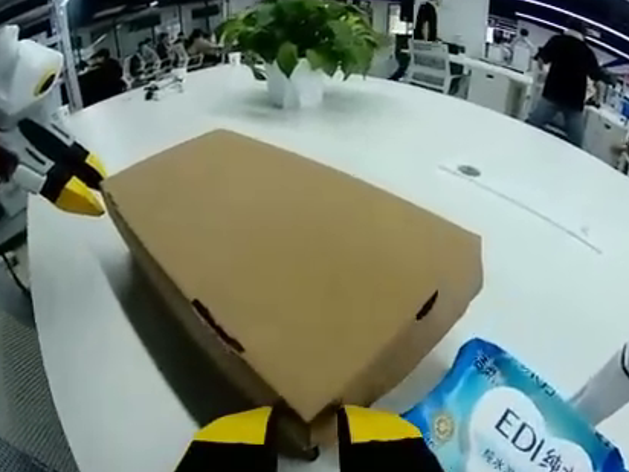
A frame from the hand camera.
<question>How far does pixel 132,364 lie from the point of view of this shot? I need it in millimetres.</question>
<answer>211 mm</answer>
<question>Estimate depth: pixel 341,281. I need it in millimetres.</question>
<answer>157 mm</answer>
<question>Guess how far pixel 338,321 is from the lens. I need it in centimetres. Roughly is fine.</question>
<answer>14 cm</answer>
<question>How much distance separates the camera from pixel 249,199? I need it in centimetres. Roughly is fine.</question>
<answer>22 cm</answer>
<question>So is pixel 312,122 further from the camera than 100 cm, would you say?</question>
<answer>no</answer>
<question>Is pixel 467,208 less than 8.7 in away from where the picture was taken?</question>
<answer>no</answer>
